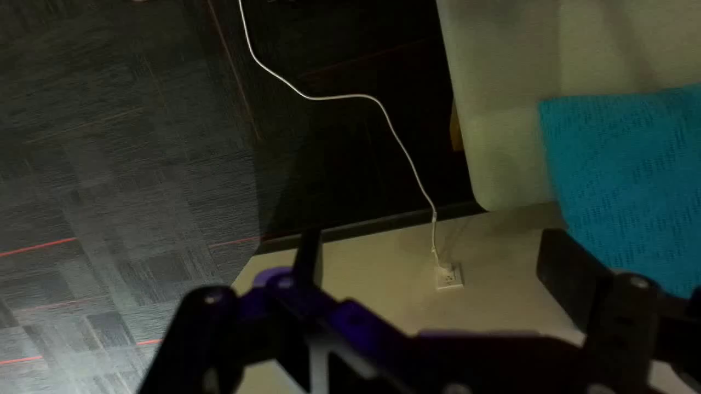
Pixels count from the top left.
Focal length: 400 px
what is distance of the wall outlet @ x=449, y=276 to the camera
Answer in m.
I'd estimate 1.156 metres.
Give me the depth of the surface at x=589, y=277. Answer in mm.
Roughly 127 millimetres.
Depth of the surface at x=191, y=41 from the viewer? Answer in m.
1.518 metres or so.
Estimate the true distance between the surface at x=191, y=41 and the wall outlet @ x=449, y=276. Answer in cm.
About 126.0 centimetres apart.
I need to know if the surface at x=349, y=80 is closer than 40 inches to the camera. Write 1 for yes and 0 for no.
0
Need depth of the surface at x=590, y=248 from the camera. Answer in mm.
I'd say 842 millimetres.
